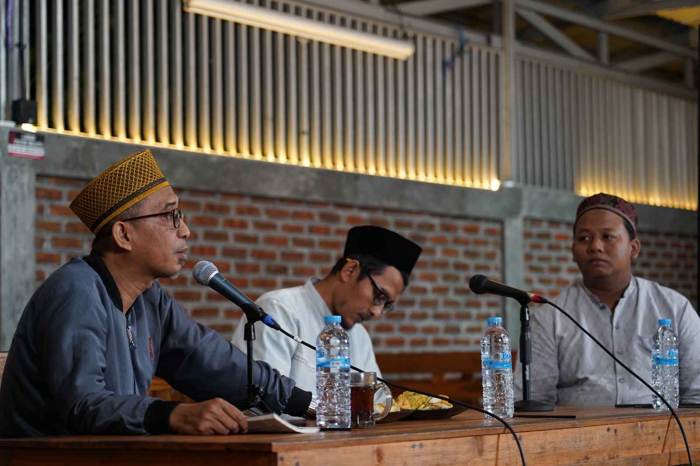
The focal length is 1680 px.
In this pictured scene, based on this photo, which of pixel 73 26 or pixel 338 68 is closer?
pixel 73 26

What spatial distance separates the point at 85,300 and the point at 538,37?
30.5ft

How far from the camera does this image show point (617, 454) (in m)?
4.26

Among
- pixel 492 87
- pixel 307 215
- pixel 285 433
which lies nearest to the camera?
pixel 285 433

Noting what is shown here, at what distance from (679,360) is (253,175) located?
12.1ft

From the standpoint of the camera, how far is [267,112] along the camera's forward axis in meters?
9.37

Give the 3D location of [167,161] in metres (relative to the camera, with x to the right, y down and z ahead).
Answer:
(-0.92, -0.36, 8.49)

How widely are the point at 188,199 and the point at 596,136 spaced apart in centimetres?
438

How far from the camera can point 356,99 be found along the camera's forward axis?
10130mm

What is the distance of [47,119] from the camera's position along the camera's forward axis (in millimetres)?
8106

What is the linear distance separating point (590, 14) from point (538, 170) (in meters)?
1.52

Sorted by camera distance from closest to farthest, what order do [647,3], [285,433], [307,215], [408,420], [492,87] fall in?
[285,433] → [408,420] → [647,3] → [307,215] → [492,87]

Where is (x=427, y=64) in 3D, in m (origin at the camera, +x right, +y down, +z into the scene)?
(0.50, -1.08, 10.78)

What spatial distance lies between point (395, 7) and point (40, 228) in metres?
3.40

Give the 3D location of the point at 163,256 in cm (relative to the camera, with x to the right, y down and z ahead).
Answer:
(-47, 6, 420)

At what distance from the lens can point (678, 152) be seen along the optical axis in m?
13.3

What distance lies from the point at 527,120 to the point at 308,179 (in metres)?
2.55

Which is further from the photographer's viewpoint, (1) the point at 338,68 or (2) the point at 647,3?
(1) the point at 338,68

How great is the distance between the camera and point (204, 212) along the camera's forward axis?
29.2 ft

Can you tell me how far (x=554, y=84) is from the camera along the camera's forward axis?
11892 mm

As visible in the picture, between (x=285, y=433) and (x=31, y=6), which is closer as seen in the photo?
(x=285, y=433)

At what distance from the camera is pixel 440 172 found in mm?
10777

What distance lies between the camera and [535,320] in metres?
6.23
